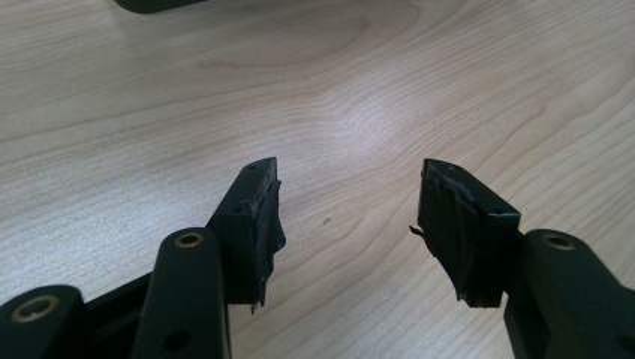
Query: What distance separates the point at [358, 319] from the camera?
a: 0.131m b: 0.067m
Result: a
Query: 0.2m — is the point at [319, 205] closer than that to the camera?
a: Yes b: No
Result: a
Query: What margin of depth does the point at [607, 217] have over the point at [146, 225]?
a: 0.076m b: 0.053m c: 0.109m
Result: a
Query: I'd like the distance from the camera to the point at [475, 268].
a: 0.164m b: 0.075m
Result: b
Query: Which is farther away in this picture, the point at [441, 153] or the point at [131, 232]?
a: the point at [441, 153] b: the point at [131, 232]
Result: a
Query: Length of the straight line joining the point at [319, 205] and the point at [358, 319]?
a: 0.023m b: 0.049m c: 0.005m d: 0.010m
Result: b
